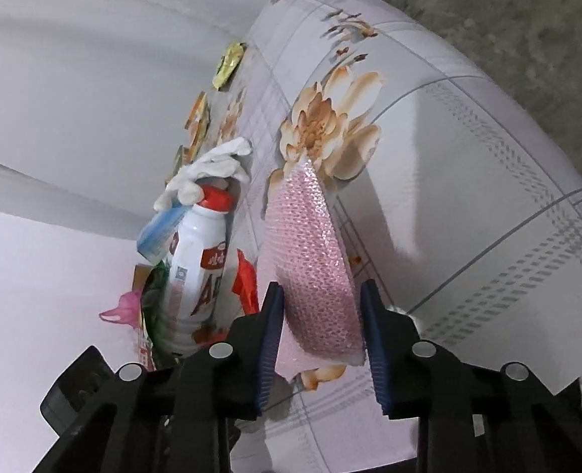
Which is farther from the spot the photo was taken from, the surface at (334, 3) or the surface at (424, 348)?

surface at (334, 3)

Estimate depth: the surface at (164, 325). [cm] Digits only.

31.1

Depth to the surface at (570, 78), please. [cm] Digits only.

35.3

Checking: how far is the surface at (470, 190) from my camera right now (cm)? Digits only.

11.3

